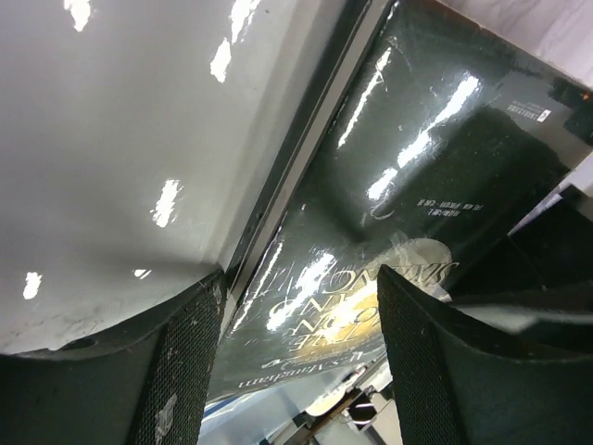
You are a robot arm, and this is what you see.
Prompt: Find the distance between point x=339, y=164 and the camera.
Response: 4.4 inches

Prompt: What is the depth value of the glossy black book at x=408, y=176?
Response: 5.1 inches

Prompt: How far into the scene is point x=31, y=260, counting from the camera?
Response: 3.4 inches

